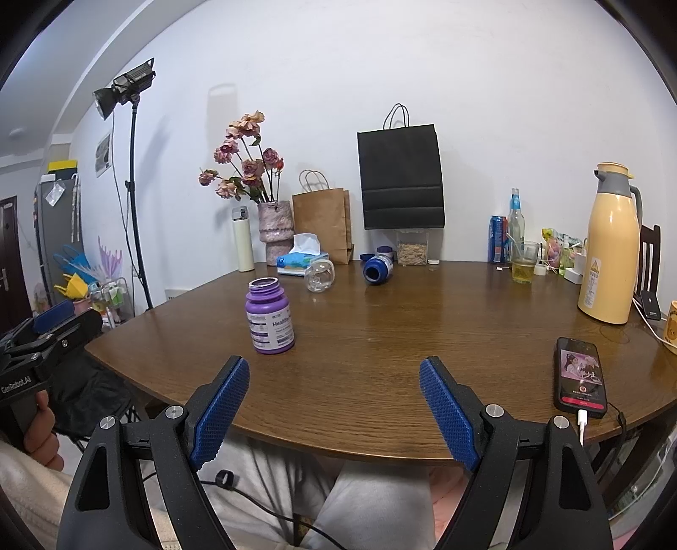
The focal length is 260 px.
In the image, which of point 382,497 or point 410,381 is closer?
point 382,497

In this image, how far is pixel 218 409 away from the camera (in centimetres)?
7.8

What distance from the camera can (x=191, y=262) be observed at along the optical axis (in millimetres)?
1206

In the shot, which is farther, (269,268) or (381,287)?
(269,268)

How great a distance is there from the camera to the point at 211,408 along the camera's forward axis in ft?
0.241

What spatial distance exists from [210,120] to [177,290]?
0.937 m

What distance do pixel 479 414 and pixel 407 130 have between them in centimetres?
79.1

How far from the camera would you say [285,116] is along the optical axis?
85.2 centimetres

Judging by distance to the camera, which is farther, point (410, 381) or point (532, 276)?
point (532, 276)

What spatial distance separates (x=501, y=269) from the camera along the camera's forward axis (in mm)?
680

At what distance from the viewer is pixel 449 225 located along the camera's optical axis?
81.8 centimetres

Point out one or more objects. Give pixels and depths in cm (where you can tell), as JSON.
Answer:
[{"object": "purple bottle", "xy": [270, 317], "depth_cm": 33.4}, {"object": "clear glass cup", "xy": [320, 275]}, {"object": "yellow thermos jug", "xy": [612, 246]}, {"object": "phone", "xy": [581, 377]}, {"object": "blue bottle", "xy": [378, 268], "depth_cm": 61.7}, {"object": "brown table", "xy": [381, 339], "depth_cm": 37.2}]

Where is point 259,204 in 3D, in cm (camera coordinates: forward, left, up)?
(88.1, 27.2, 29.8)

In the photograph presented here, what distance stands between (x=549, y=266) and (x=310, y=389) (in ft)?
2.742

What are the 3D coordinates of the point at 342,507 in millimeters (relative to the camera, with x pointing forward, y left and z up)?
(206, -8, -237)

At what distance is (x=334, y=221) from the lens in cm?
87.3

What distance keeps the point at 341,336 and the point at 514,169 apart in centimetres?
83.3

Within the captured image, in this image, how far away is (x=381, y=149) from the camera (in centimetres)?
70.4
